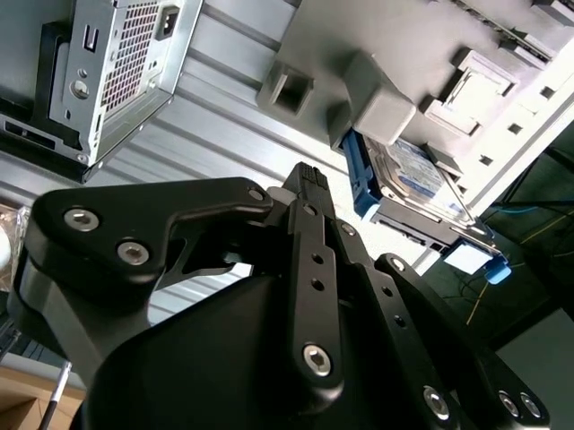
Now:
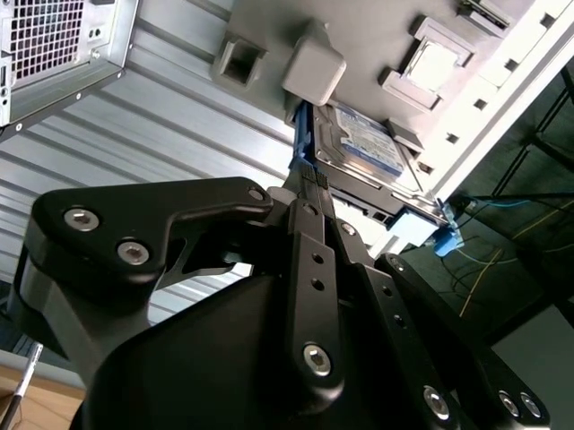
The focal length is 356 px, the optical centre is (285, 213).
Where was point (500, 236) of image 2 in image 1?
[509, 242]
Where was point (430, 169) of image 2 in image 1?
[464, 189]
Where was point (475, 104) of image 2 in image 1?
[510, 128]
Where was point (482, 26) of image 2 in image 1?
[524, 58]
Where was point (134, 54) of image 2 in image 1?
[184, 81]
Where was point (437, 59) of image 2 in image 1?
[478, 88]
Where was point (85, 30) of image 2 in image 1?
[147, 63]
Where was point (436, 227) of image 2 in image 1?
[490, 257]
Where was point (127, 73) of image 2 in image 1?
[176, 99]
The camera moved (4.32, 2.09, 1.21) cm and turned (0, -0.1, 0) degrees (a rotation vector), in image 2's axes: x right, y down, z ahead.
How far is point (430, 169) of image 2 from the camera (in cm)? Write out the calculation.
In image 1: (464, 189)
Lens distortion: small
Corrected for the turn = (464, 189) rotated by (0, 0.1, 0) degrees = (465, 189)
Parallax in x = 465 - 430 = 35 px
Pixels from centre = 465 - 285 = 180 px
Depth = (focal length * move right - pixels from centre * move ahead) / parallax = (356 * 4.32 - 180 * 1.21) / 35 = (1537.92 - 217.8) / 35 = 1320.12 / 35 = 37.7 cm
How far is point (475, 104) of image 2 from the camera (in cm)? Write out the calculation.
In image 1: (510, 128)
Lens distortion: small
Corrected for the turn = (510, 128) rotated by (0, 0.1, 0) degrees = (511, 128)
Parallax in x = 511 - 475 = 36 px
Pixels from centre = 511 - 285 = 226 px
Depth = (focal length * move right - pixels from centre * move ahead) / parallax = (356 * 4.32 - 226 * 1.21) / 36 = (1537.92 - 273.46) / 36 = 1264.46 / 36 = 35.1 cm
